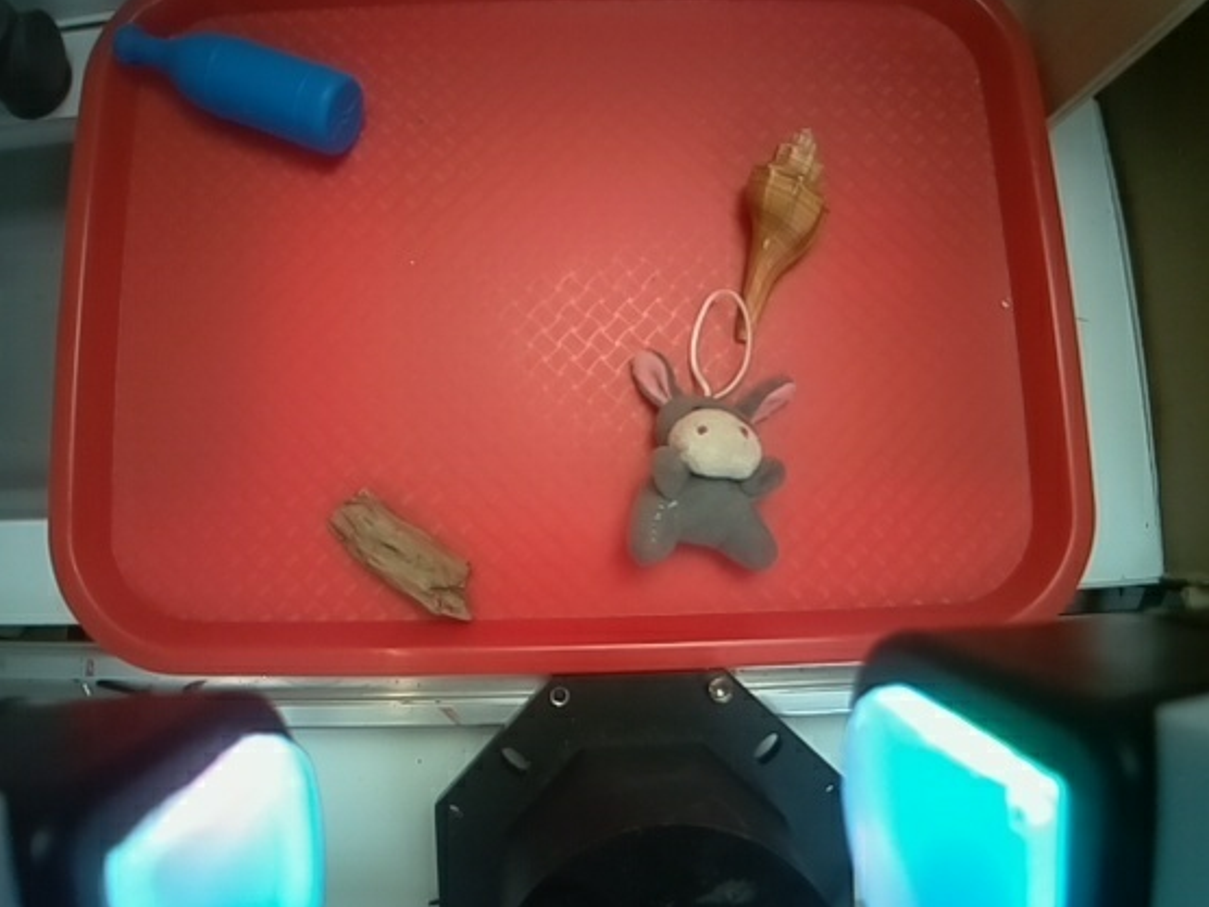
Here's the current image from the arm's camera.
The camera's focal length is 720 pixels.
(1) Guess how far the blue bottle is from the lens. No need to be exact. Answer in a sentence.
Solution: It's roughly 11 inches from the lens.
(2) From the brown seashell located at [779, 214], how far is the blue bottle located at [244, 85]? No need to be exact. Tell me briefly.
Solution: Roughly 8 inches.
